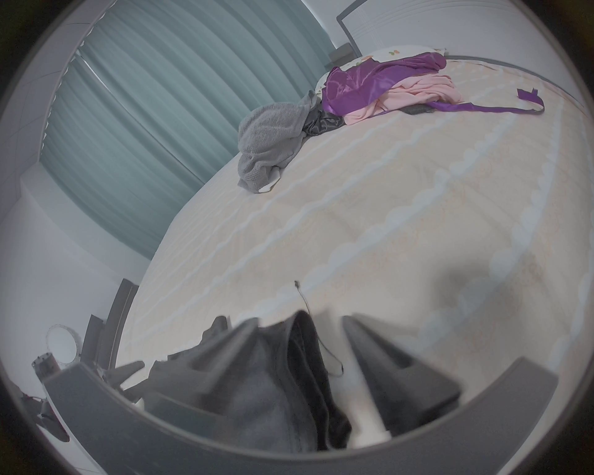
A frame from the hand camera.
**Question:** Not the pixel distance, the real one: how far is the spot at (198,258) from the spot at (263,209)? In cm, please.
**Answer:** 18.0 cm

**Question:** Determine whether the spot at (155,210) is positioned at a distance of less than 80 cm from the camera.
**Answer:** No

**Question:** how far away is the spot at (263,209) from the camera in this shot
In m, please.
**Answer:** 0.248 m

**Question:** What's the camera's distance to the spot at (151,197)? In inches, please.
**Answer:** 51.9 in

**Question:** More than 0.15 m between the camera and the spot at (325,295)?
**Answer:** No

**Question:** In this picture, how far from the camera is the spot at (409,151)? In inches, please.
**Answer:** 5.6 in

